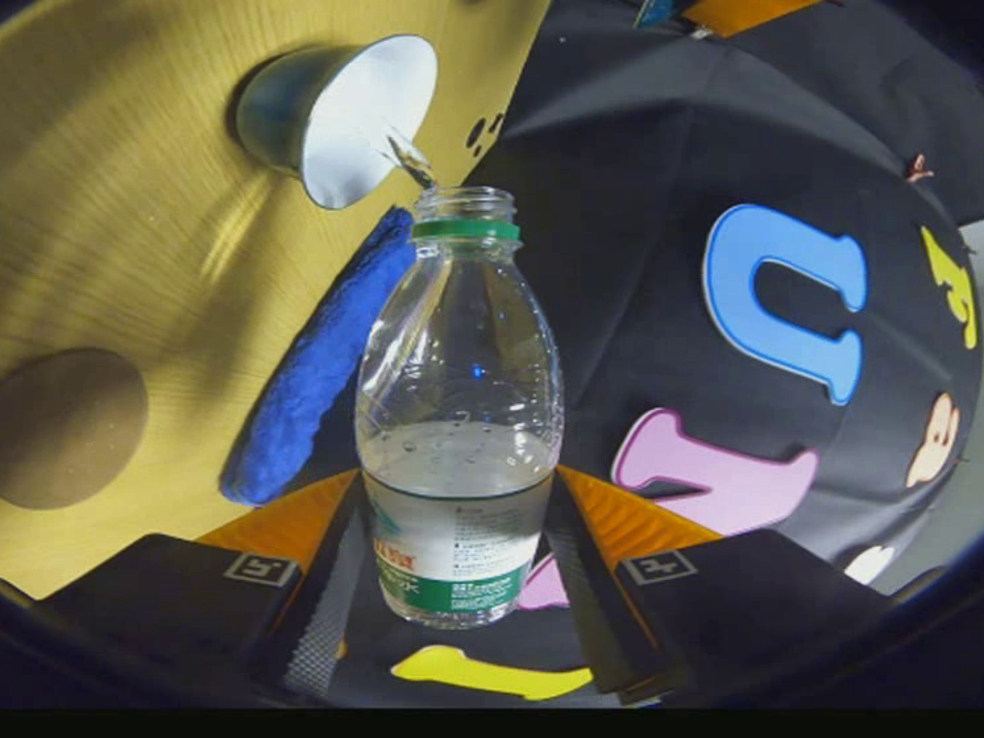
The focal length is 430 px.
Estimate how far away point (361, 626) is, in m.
0.432
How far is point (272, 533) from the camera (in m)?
0.098
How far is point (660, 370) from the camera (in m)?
0.522
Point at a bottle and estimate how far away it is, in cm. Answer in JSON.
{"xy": [457, 393], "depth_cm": 10.9}
